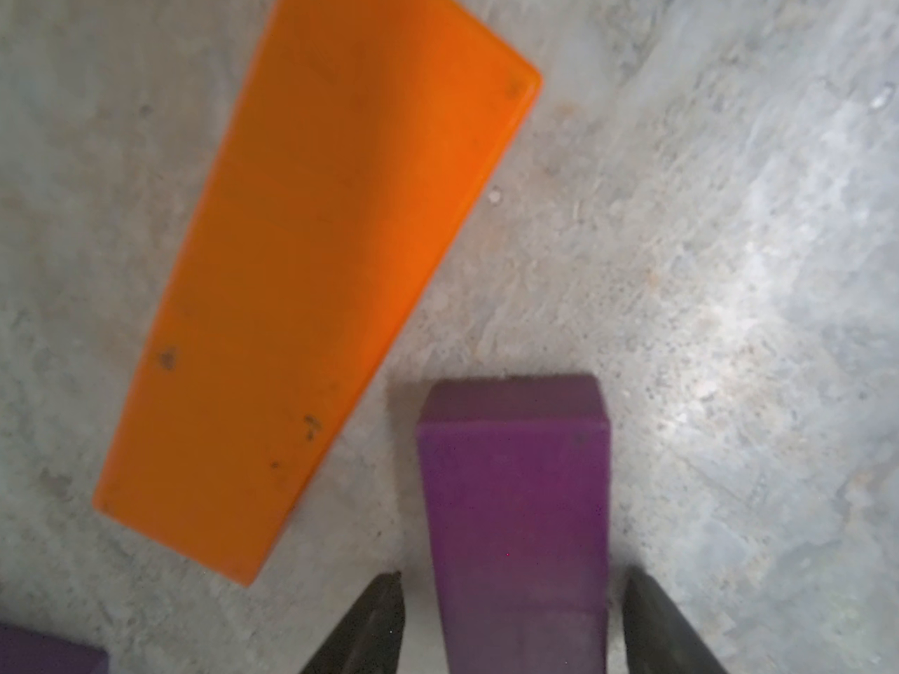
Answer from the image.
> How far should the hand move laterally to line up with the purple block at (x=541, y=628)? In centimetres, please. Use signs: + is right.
+0.4
